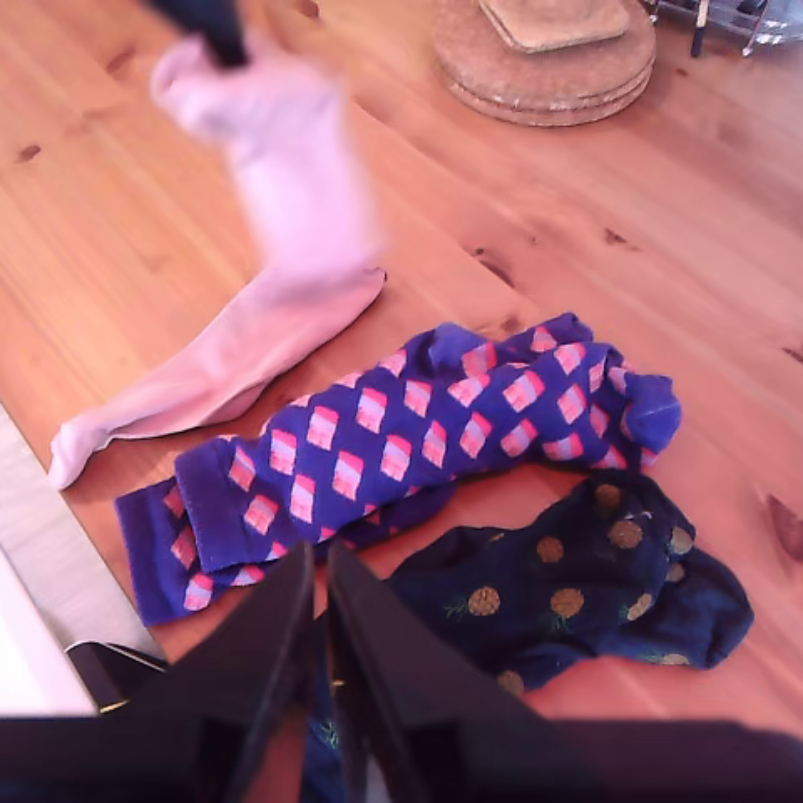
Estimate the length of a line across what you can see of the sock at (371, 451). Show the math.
Real size ≈ 29.6 cm
Edge pixels: (123, 531), (628, 369)
Size in the image = √((628 - 123)² + (531 - 369)²) = 530 px
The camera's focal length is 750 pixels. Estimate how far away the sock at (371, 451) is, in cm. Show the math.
Depth = focal length × real size / size in the image = 750 × 29.6 / 530 = 41.9 cm
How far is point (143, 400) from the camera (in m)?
0.45
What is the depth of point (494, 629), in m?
0.36
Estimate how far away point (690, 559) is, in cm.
39.0
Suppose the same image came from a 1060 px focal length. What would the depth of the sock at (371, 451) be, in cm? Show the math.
Depth = focal length × real size / size in the image = 1060 × 29.6 / 530 = 59.2 cm
